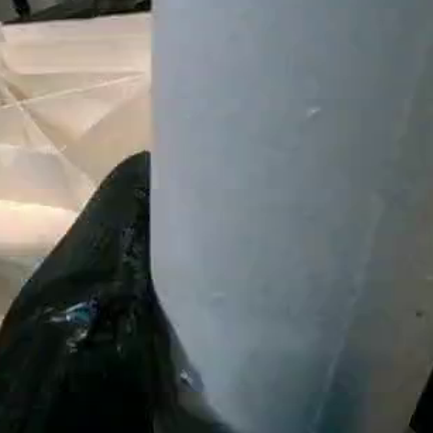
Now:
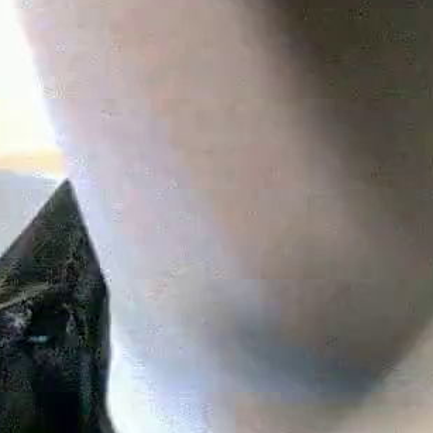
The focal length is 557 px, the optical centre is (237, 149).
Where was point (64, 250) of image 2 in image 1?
on the gripper
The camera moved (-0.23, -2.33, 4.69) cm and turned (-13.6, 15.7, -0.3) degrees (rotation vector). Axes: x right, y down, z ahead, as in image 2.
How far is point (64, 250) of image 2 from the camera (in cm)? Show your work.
Match in image 1: it moves with the camera, so can't triangulate
Depth by eye ≈ 7.3 cm
